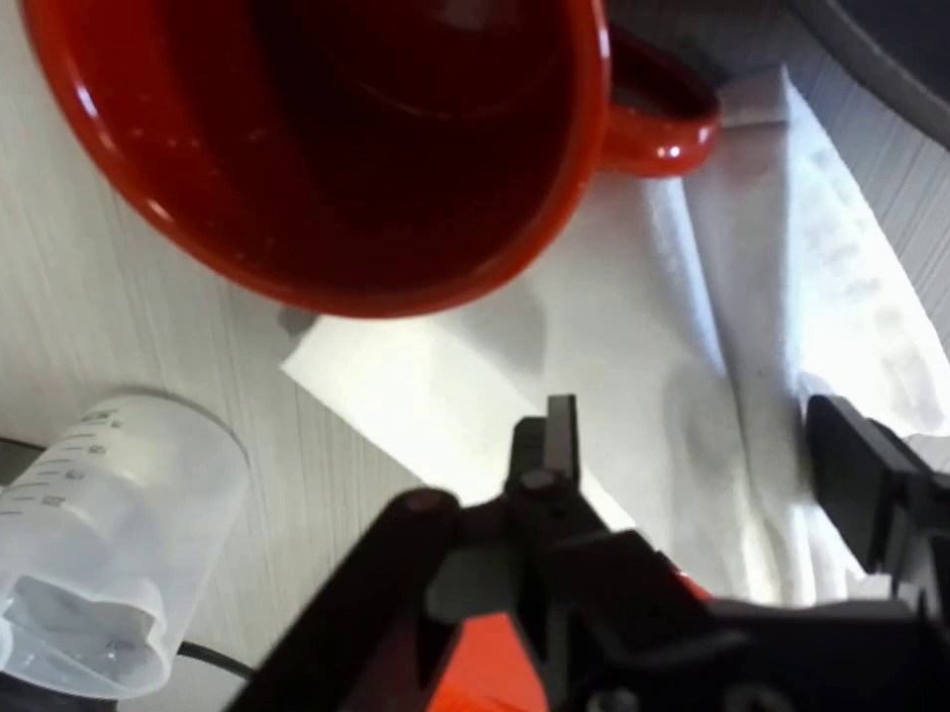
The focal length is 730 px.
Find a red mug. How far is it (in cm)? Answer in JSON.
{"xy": [337, 178], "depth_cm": 16.6}
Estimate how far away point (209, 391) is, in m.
0.274
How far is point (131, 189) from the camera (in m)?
0.127
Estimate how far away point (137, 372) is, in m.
0.272
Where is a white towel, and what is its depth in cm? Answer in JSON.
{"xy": [634, 325], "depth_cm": 19.1}
